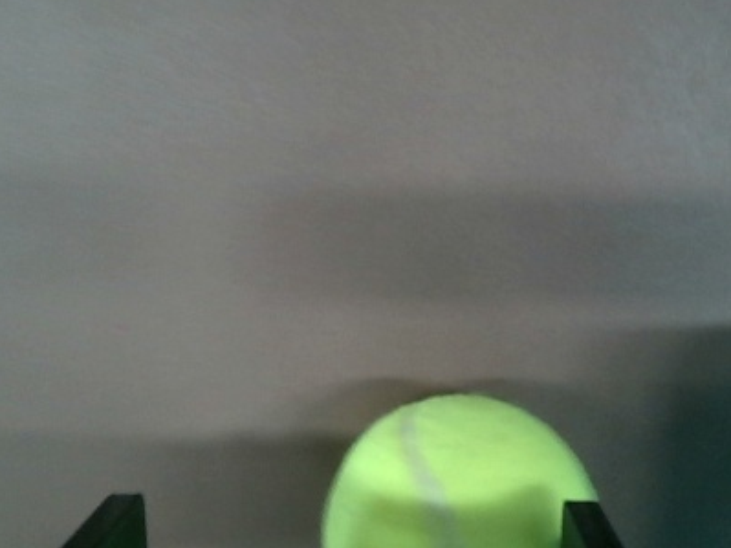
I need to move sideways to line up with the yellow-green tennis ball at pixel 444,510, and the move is 20mm right.
